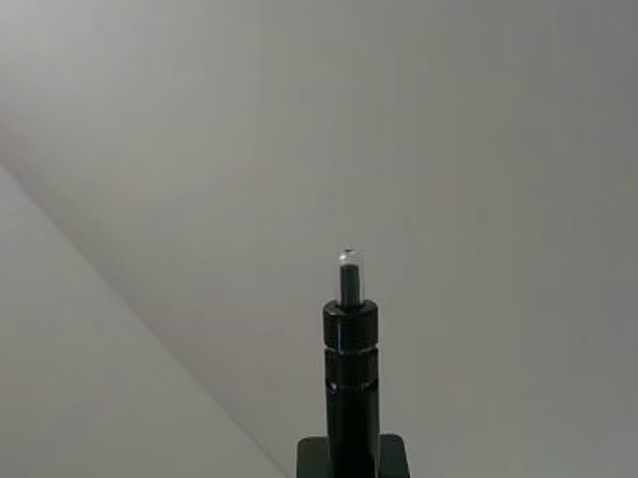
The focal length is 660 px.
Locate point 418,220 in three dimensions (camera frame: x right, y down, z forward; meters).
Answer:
(0.058, -0.011, 0.383)

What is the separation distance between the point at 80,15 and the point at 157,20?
9.7 centimetres

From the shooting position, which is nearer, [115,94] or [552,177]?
[552,177]

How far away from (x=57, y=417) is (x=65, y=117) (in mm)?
376

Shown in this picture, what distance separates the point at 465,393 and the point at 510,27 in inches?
10.69

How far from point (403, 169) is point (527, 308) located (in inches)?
4.14

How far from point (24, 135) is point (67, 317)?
23.6 centimetres

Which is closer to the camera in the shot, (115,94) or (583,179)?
(583,179)

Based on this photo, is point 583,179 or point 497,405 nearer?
point 583,179

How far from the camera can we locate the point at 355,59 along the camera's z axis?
0.341 meters

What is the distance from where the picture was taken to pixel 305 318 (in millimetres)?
552

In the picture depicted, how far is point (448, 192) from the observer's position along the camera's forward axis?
35.3cm

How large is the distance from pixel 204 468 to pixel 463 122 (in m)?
0.673

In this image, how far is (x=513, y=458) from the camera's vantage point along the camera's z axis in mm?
467

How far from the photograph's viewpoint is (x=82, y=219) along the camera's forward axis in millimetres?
774

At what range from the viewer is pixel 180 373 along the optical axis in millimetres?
873

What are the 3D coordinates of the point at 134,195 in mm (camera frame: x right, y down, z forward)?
(-176, -41, 631)

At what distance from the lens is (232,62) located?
0.411 m

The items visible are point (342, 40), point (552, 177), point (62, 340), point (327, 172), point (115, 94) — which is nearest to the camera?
point (552, 177)

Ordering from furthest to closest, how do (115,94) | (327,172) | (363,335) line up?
(115,94)
(327,172)
(363,335)

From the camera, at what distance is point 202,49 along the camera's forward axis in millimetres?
423

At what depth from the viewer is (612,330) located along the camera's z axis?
0.333 meters

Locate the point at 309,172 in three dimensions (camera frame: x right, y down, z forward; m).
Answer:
(-0.006, -0.043, 0.425)
